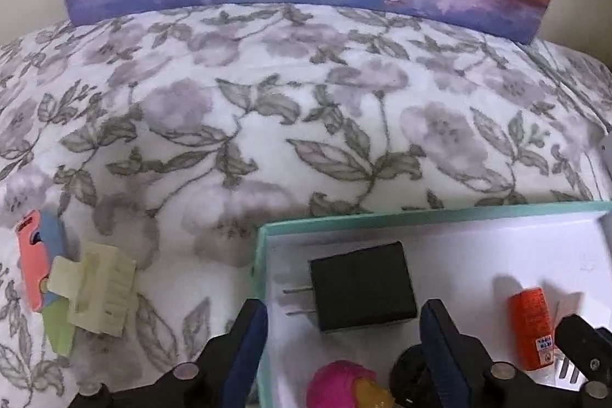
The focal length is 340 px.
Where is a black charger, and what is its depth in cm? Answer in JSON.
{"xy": [362, 285], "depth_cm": 16.8}
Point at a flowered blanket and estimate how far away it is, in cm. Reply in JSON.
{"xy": [287, 106], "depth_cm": 24.2}
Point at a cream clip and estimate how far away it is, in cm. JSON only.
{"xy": [95, 288], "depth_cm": 14.9}
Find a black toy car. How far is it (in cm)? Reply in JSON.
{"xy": [411, 379], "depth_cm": 15.4}
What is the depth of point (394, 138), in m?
0.243
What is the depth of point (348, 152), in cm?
23.4
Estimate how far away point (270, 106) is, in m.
0.240
